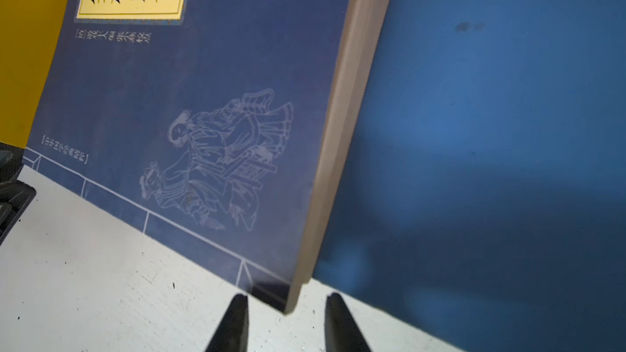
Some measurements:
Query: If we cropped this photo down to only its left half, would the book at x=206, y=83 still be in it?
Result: Yes
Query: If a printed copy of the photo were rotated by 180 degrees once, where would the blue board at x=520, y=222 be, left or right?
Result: Left
